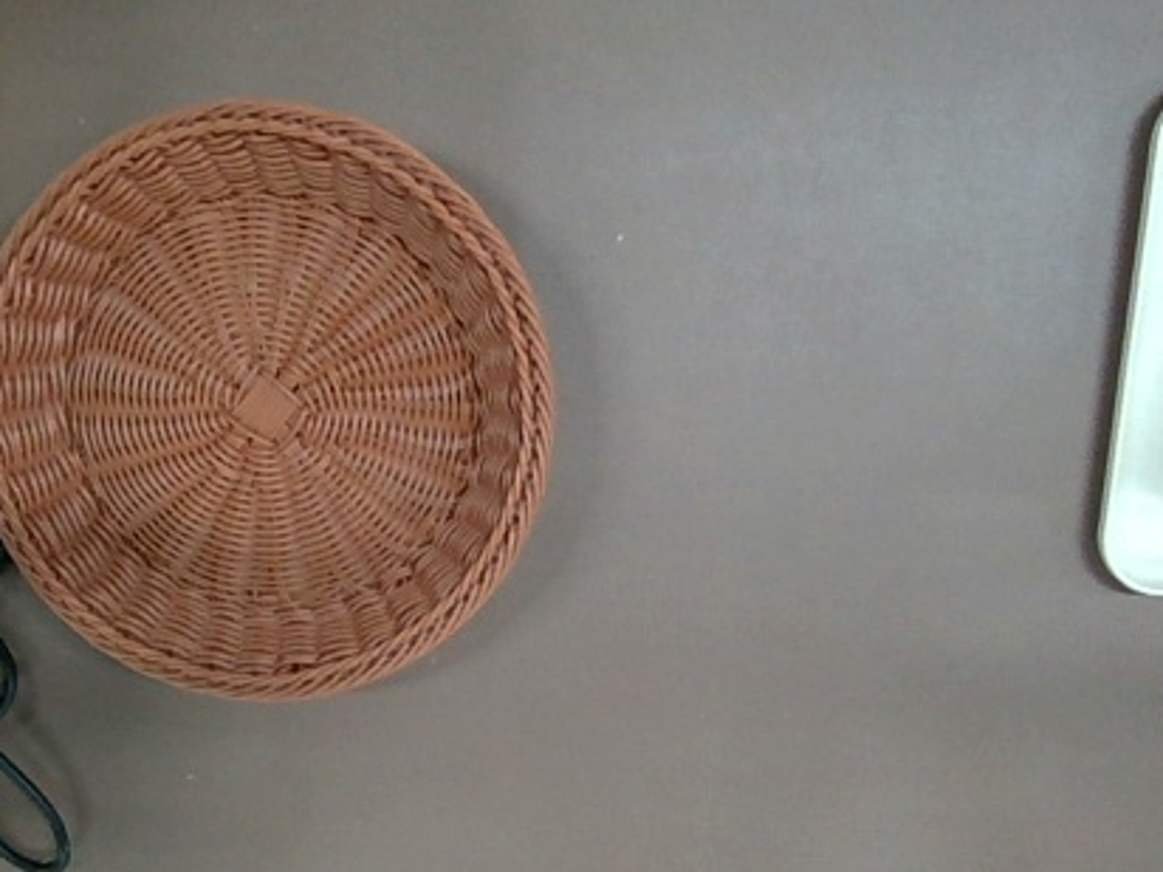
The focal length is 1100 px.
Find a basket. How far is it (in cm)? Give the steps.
Location: (261, 393)
Endpoints: (259, 103), (259, 698)
Size in pixels = 698 - 103 = 595 px
Real size ≈ 29.1 cm
Depth = focal length · real size / size in pixels = 1100 · 29.1 / 595 = 53.8 cm
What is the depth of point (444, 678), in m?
0.619
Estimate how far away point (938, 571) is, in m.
0.595
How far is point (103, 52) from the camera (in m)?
0.559
